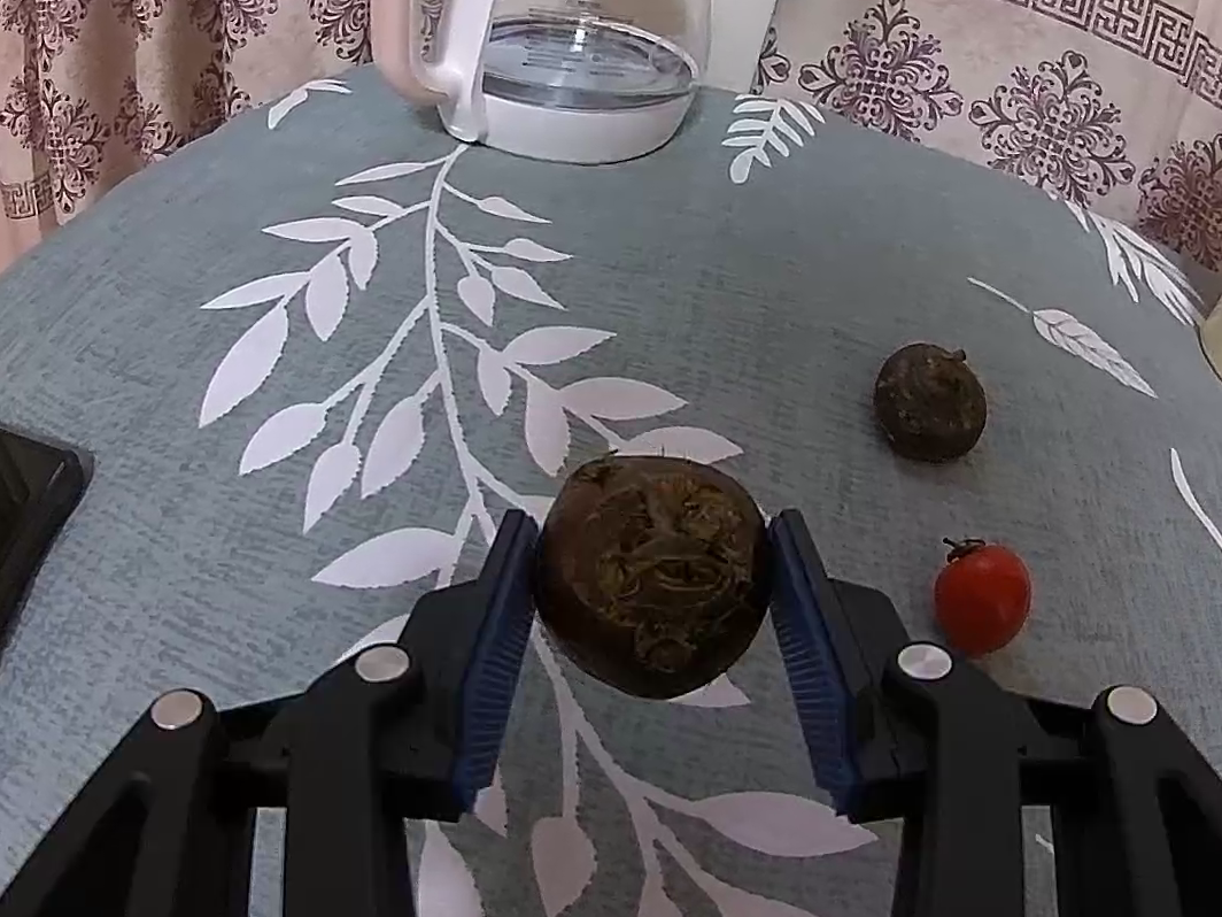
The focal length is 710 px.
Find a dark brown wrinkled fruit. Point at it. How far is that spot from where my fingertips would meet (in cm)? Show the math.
Where the fingertips would meet: pixel (646, 538), depth ~ 13.1 cm
Dark brown wrinkled fruit: pixel (651, 588), depth ~ 10.3 cm
Forward = object depth - fingertip depth = 10.3 - 13.1 = -2.8 cm
Right of the fingertips ~ 0.1 cm
Down from the fingertips ~ 0.1 cm
Straight-line distance = sqrt(forward**2 + right**2 + down**2) = sqrt((-2.8)**2 + 0.1**2 + 0.1**2) = 2.8 cm
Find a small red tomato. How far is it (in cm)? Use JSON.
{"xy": [983, 588], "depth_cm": 16.3}
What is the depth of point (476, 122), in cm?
34.1
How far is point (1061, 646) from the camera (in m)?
0.173
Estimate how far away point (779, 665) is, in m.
0.160
